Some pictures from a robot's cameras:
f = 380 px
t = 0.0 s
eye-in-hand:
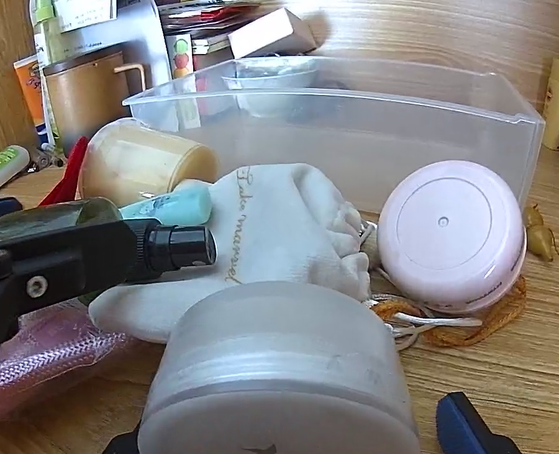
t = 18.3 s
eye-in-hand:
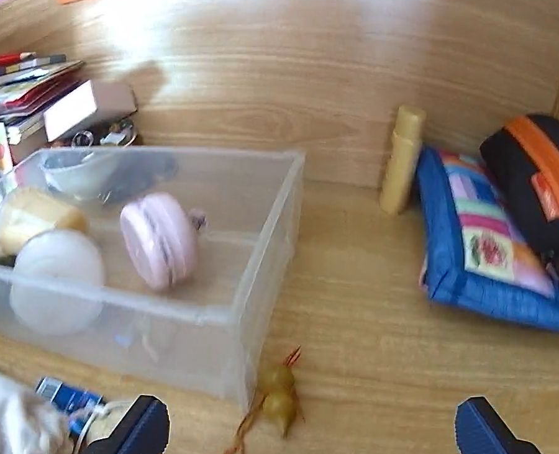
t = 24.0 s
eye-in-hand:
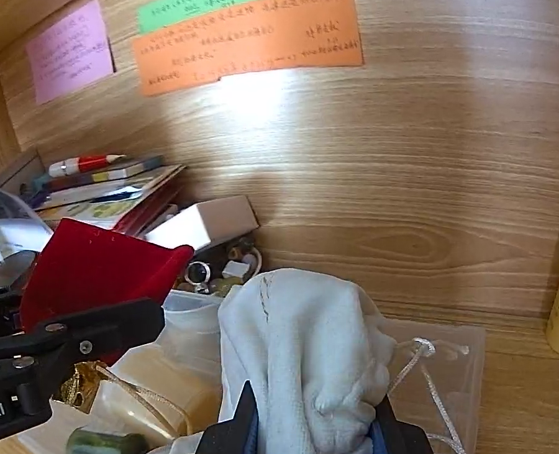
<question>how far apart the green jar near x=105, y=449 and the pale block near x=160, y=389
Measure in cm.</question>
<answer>Just about 5.9 cm.</answer>
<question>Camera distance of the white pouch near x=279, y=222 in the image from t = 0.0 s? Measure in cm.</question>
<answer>The camera is 12.5 cm from the white pouch near x=279, y=222 in the image from t = 0.0 s.</answer>
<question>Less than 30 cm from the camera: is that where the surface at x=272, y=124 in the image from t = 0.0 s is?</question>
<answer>Yes</answer>
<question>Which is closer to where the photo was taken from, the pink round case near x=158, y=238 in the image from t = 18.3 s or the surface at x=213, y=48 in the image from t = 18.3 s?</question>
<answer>The closer one is the pink round case near x=158, y=238 in the image from t = 18.3 s.</answer>
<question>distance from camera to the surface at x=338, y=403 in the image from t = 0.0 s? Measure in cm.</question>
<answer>Roughly 5.4 cm.</answer>
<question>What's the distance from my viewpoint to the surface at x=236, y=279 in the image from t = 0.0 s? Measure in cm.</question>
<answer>Approximately 10.8 cm.</answer>
